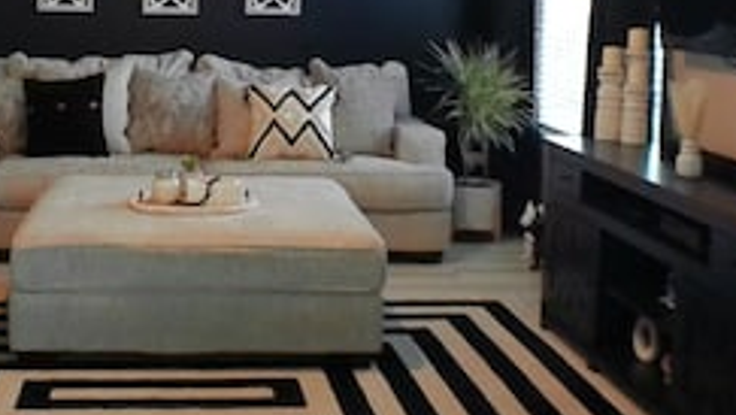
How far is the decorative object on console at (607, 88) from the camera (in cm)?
427.7
